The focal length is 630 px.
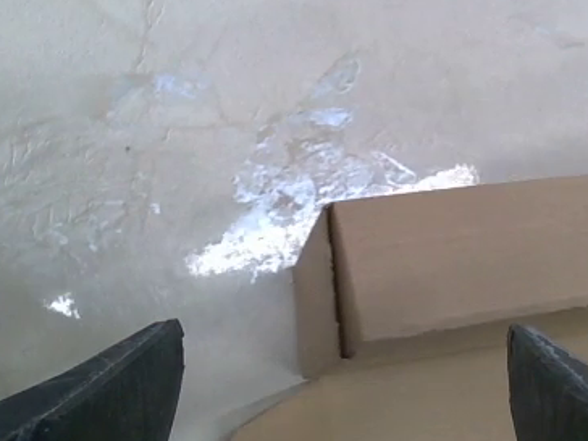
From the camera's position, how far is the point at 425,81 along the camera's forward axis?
0.312m

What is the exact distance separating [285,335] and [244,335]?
0.058 ft

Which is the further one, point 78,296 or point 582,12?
point 582,12

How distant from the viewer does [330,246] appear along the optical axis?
20.0 centimetres

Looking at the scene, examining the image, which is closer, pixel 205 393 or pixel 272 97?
pixel 205 393

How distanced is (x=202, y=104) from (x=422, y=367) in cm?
15.8

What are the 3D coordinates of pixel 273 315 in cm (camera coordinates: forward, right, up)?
(28.4, -0.8, -4.3)

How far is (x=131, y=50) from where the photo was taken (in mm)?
297

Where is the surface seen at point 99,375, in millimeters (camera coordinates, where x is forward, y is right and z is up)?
(111, -32, -26)

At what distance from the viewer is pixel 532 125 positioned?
12.43 inches

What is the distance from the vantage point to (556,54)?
325mm

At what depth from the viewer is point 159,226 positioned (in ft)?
0.935

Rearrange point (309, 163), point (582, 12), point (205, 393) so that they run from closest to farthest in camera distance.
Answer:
point (205, 393) → point (309, 163) → point (582, 12)

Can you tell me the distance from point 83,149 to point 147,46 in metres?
0.056

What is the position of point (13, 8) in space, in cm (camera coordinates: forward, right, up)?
(29.4, -12.1, 9.3)

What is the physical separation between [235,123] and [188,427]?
5.33 inches

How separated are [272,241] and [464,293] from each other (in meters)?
0.118

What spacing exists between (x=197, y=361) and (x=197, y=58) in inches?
5.39

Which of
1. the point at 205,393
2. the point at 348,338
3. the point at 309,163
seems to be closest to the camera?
the point at 348,338

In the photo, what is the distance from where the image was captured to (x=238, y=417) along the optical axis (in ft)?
0.901

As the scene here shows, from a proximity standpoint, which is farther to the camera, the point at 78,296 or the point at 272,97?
the point at 272,97

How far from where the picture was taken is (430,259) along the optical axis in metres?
0.195

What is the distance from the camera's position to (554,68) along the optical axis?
1.060 feet
